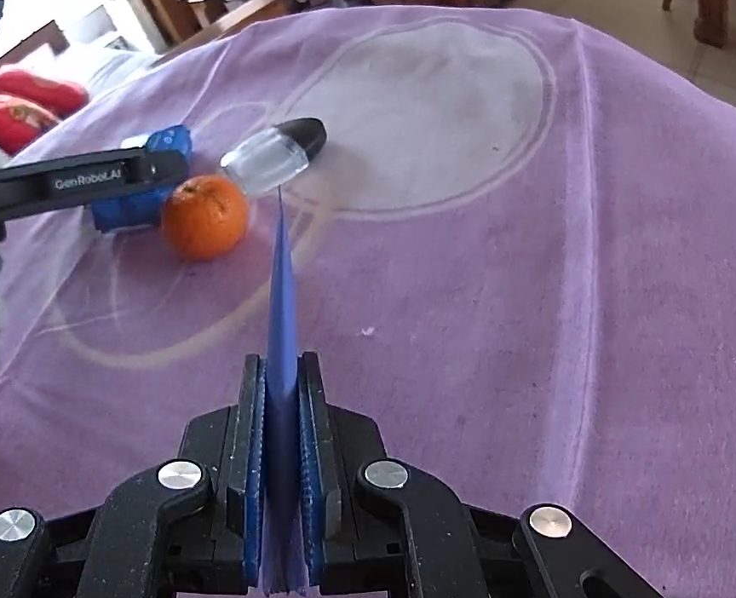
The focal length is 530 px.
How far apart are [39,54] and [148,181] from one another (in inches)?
114.66

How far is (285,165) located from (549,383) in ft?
0.53

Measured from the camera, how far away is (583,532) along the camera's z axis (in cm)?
6.9

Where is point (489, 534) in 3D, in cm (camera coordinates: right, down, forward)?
(2.1, 3.8, 7.8)

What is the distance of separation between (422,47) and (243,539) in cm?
28.2

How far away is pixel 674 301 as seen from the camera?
149mm

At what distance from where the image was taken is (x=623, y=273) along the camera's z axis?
0.16 meters

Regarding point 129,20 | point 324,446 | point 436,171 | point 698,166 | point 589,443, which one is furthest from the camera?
point 129,20

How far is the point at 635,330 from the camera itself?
148mm

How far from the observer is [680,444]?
0.404 ft

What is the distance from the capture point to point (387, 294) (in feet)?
0.61

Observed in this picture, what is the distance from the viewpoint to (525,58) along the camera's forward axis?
245mm

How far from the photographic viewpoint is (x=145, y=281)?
0.23 m

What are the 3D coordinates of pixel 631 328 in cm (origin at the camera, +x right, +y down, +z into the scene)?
(8.2, 1.0, 14.9)

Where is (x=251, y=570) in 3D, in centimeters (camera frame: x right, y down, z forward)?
(-1.6, 4.1, 7.1)

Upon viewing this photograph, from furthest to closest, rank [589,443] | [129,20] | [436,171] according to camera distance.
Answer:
[129,20] → [436,171] → [589,443]

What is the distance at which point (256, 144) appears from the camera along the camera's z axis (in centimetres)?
25.1

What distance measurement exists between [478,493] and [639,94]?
0.19 meters

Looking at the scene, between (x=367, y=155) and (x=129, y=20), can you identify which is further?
(x=129, y=20)

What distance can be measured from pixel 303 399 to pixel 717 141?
19.8 centimetres

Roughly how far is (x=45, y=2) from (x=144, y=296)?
3596mm

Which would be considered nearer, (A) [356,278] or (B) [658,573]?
(B) [658,573]

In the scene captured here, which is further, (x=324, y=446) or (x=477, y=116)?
(x=477, y=116)
